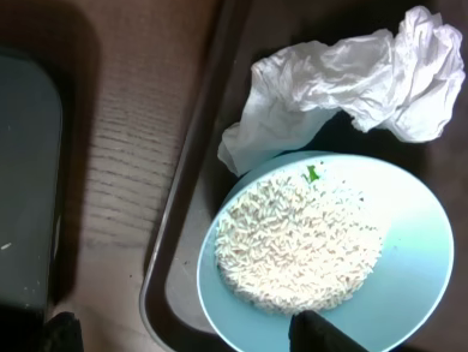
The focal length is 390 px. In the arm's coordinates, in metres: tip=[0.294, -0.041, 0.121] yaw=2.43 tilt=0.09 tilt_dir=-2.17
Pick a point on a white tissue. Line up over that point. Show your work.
White tissue: pixel (384, 77)
Where the gripper would land: (184, 173)
Error right in the picture ≈ 0.082 m
Error up in the picture ≈ 0.055 m
Picture right, in the arm's axes = (cos(yaw), sin(yaw)) = (cos(2.43), sin(2.43)) = (-0.757, 0.653)
Picture up, in the arm's axes = (-sin(yaw), cos(yaw)) = (-0.653, -0.757)
Move = error right * picture right + error up * picture up = 0.082 * (-0.757, 0.653) + 0.055 * (-0.653, -0.757) = (-0.098, 0.012) m
New position = tip + move = (0.294, -0.041) + (-0.098, 0.012) = (0.196, -0.029) m
Length of the move = sqrt((-0.098)^2 + 0.012^2) = 0.099 m
Already lined up (within 0.02 m)? 0.099 >= 0.02, so no
